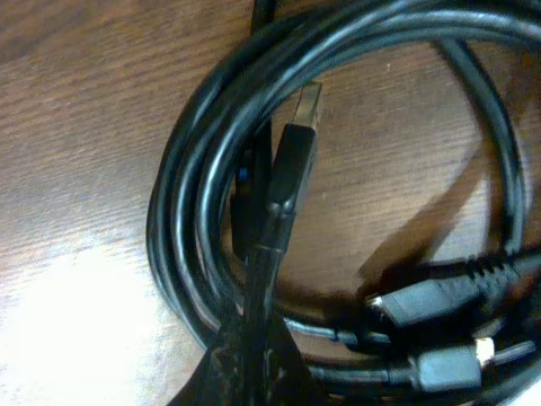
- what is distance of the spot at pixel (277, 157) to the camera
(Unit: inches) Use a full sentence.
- The distance between the camera and the spot at pixel (277, 157) comes out to 3.5in.
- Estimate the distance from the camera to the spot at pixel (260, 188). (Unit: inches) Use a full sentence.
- The spot at pixel (260, 188) is at a depth of 4.1in.
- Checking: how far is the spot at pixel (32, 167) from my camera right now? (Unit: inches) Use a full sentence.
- Along the camera's viewing axis, the spot at pixel (32, 167) is 4.7in out.
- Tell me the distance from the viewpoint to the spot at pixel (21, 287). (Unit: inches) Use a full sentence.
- From the lens, the spot at pixel (21, 287) is about 5.4in away.
